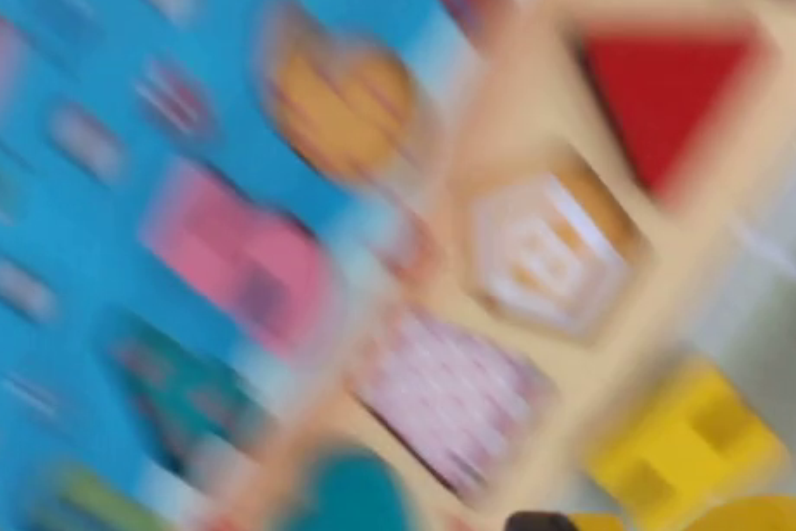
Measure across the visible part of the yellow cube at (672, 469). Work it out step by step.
True size ≈ 3.3 cm
Opposite edges: (627, 511), (746, 403)
Size in the image = √((746 - 627)² + (511 - 403)²) = 161 px
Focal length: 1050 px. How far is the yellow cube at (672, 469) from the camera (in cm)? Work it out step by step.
Depth = focal length · true size / size in the image = 1050 · 3.3 / 161 = 21.5 cm
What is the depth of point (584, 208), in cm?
22.6
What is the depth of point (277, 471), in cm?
26.0
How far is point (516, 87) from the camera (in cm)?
22.1
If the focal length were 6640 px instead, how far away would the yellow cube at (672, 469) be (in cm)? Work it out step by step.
Depth = focal length · true size / size in the image = 6640 · 3.3 / 161 = 136.1 cm
